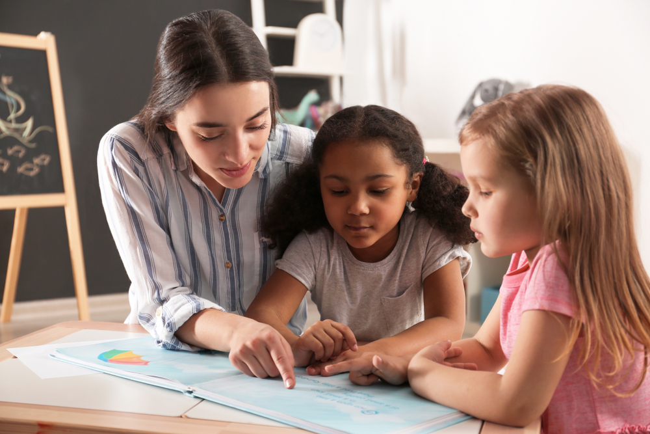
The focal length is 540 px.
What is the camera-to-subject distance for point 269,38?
3326 mm

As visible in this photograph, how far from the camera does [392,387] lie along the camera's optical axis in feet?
2.27

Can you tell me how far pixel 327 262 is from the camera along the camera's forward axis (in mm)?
1047

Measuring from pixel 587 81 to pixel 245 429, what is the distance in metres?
2.21

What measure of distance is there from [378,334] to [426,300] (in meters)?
0.12

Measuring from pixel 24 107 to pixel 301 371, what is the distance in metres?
2.39

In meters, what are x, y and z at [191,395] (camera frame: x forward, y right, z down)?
(0.65, -0.16, 0.22)

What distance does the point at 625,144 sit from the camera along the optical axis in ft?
6.87

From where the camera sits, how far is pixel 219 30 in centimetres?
94

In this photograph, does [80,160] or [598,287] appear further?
[80,160]

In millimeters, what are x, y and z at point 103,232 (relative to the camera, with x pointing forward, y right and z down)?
(3125, -1286, 90)

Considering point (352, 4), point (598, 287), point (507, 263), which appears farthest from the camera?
point (352, 4)

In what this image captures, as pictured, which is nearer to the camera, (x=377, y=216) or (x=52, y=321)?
(x=377, y=216)

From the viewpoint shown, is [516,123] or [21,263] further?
[21,263]

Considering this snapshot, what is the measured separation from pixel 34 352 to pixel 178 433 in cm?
43

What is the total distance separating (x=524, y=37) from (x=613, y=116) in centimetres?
70

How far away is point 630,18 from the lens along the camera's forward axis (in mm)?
2094

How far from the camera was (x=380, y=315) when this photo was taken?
104 cm

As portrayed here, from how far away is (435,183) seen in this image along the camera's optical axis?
104 cm

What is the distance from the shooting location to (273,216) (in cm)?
107

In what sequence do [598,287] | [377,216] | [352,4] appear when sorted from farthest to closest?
[352,4]
[377,216]
[598,287]

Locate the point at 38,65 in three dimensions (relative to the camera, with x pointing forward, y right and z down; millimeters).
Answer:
(2559, -1362, -719)

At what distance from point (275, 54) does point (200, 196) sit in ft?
8.21
